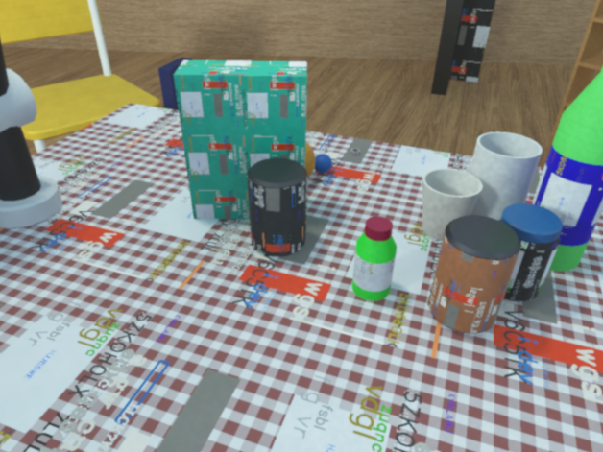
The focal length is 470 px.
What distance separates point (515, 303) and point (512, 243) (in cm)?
12.2

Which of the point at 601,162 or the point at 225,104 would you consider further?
the point at 225,104

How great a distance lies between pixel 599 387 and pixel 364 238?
0.882ft

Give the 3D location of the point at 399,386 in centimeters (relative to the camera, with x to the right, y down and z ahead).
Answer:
(9.5, 15.4, 45.7)

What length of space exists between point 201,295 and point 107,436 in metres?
0.185

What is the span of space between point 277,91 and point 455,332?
0.349 meters

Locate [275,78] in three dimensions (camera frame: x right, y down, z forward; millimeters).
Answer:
(-32, -178, 572)

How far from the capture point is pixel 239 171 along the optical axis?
25.36 inches

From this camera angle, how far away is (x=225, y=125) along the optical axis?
1.990ft

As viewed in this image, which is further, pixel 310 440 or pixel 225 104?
pixel 225 104

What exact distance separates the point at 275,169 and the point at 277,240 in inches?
3.51

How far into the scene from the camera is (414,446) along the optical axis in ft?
1.335

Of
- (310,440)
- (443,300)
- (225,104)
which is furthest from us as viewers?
(225,104)

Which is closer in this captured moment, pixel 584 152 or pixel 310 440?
pixel 310 440

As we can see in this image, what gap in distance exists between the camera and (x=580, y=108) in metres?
0.513

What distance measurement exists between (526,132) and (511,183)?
2217mm

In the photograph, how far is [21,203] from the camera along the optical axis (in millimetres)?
651

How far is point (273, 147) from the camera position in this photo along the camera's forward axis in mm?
624

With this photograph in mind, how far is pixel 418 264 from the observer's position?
0.610 meters

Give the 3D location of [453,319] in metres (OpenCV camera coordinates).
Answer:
(0.162, 0.099, 0.504)

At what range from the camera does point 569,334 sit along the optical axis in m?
0.515

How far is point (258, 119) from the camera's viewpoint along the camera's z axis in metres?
0.602

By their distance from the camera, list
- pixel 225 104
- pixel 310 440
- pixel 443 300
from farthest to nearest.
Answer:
pixel 225 104 → pixel 443 300 → pixel 310 440
